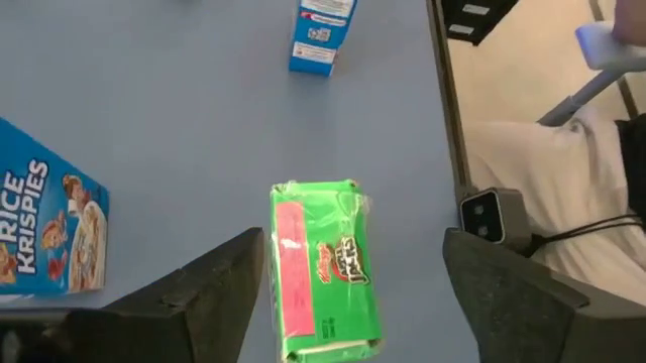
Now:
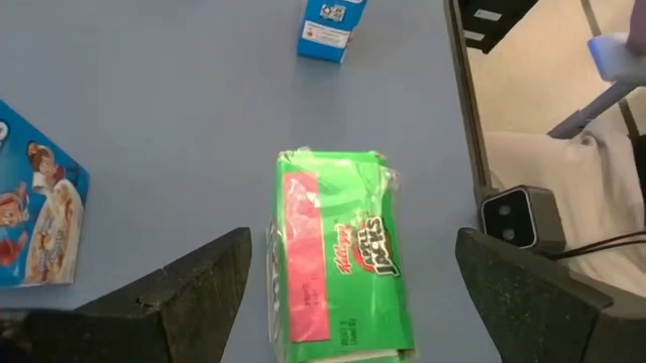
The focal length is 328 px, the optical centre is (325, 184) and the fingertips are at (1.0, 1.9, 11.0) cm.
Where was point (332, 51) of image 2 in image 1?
[321, 67]
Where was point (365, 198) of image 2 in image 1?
[341, 221]
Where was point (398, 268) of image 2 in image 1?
[368, 277]
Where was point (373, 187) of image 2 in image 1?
[348, 212]
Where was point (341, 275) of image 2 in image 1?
[322, 285]
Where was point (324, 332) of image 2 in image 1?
[310, 328]
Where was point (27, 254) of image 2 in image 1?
[69, 269]
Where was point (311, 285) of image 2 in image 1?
[299, 293]
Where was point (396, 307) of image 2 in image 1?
[366, 307]
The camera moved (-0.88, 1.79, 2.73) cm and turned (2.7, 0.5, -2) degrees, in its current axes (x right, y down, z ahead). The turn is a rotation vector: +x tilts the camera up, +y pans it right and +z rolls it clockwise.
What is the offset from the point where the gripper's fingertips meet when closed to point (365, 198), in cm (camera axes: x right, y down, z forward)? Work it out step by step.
Match in image 1: (341, 221)
Lens distortion: small
With the camera's turn undone = (341, 221) rotated by (-2.7, -0.5, 2) degrees = (337, 237)
Disparity in y = 237 - 198 = 39 px
Pixels from centre = 237 - 184 = 53 px
Depth = (focal length * move down - pixels from centre * move ahead) / disparity = (328 * 1.79 - 53 * 2.73) / 39 = (587.12 - 144.69) / 39 = 442.43 / 39 = 11.3 cm
Right of the camera = (x - centre x) * depth / focal length = (365 - 325) * 11.3 / 328 = 1.4 cm
Down from the camera = (y - centre y) * depth / focal length = (198 - 184) * 11.3 / 328 = 0.5 cm
Offset = (right, down, depth) - fingertips = (1.4, 0.5, 11.3) - (1.0, 1.9, 11.0) = (0.4, -1.4, 0.3) cm
Is that point where the fingertips would close? maybe
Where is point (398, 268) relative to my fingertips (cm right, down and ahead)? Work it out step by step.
Match in image 1: (368, 277)
Lens distortion: small
With the camera's turn undone = (368, 277) rotated by (-2.7, -0.5, 2) degrees = (362, 295)
Disparity in x = 362 - 398 = -36 px
Pixels from centre = 362 - 325 = 37 px
Depth = (focal length * move right - pixels from centre * move ahead) / disparity = (328 * (-0.88) - 37 * 2.73) / (-36) = (-288.64 - 101.01) / (-36) = -389.65 / (-36) = 10.8 cm
Right of the camera = (x - centre x) * depth / focal length = (398 - 325) * 10.8 / 328 = 2.4 cm
Down from the camera = (y - centre y) * depth / focal length = (268 - 184) * 10.8 / 328 = 2.8 cm
Offset = (right, down, depth) - fingertips = (2.4, 2.8, 10.8) - (1.0, 1.9, 11.0) = (1.4, 0.9, -0.2) cm
Is that point where the fingertips would close? yes
